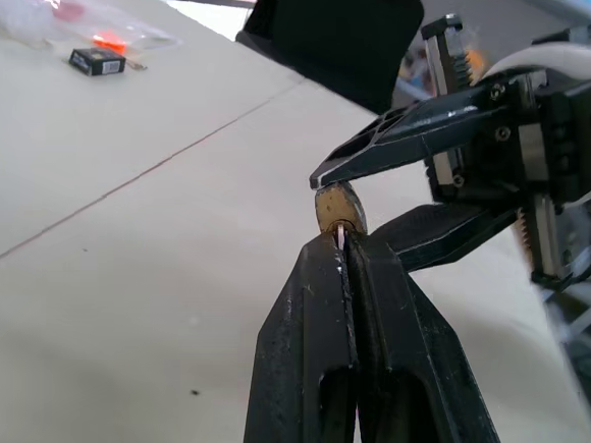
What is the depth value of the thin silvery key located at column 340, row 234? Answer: Around 3.7 in.
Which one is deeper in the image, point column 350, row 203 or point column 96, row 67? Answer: It's point column 96, row 67.
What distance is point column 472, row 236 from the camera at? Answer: Looks like 5.2 in.
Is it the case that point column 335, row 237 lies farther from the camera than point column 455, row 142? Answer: No
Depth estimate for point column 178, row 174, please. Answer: Somewhere near 12.7 in.
